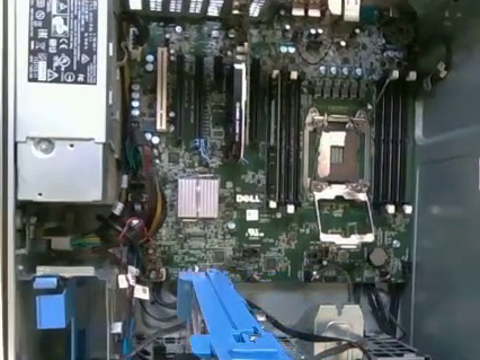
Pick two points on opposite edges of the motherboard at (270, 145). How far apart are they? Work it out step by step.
True size ~ 28.2 cm
Edge pixels: (265, 25), (276, 280)
Apparent size = sqrt((276 - 265)**2 + (280 - 25)**2) = 255 px
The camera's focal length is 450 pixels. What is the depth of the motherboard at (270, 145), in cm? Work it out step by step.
Distance = focal length * true size / apparent size = 450 * 28.2 / 255 = 49.8 cm
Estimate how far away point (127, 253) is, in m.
0.436
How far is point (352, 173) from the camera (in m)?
0.502
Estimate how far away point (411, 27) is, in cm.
49.8
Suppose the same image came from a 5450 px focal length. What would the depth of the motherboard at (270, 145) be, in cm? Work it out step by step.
Distance = focal length * true size / apparent size = 5450 * 28.2 / 255 = 602.7 cm
